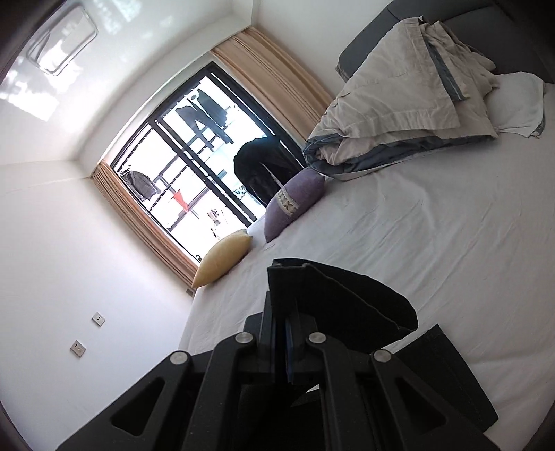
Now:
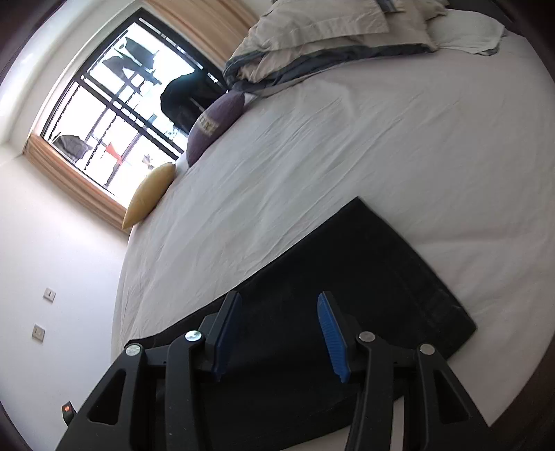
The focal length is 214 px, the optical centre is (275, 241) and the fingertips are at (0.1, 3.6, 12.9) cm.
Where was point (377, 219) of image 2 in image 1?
[449, 342]
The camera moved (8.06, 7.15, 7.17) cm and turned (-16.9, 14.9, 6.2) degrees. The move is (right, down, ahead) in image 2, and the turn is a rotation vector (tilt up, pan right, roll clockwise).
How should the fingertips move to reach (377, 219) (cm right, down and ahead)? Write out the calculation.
In image 1: (449, 342)
Lens distortion: too large to triangulate
Depth by eye ~ 21.2 cm
Right of the camera ~ 11.0 cm
Down from the camera ~ -2.4 cm
Offset = (right, down, depth) - fingertips = (11.0, -2.4, 21.2) - (0.1, 3.6, 12.9) = (10.9, -6.0, 8.3) cm
Between the fingers? no
